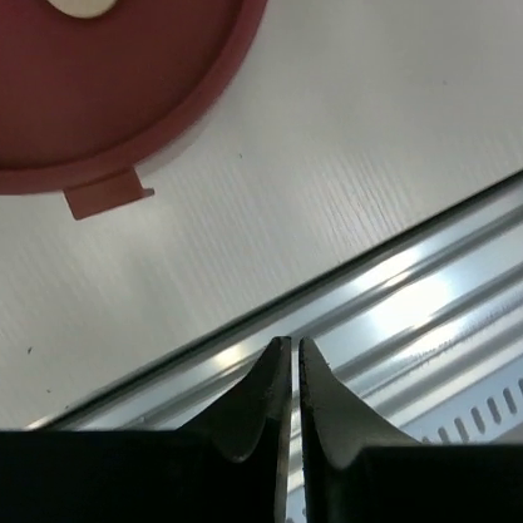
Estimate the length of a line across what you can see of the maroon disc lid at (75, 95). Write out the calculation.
Physical size ≈ 5.2 cm
Opposite edges: (75, 18), (75, 215)
Apparent size = 215 - 18 = 197 px
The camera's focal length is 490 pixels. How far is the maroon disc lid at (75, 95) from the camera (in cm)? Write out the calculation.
Distance = focal length · physical size / apparent size = 490 · 5.2 / 197 = 12.9 cm
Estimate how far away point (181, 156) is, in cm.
22.7
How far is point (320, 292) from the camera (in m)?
0.252
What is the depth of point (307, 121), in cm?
23.6
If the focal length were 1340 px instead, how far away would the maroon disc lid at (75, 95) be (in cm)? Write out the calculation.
Distance = focal length · physical size / apparent size = 1340 · 5.2 / 197 = 35.4 cm
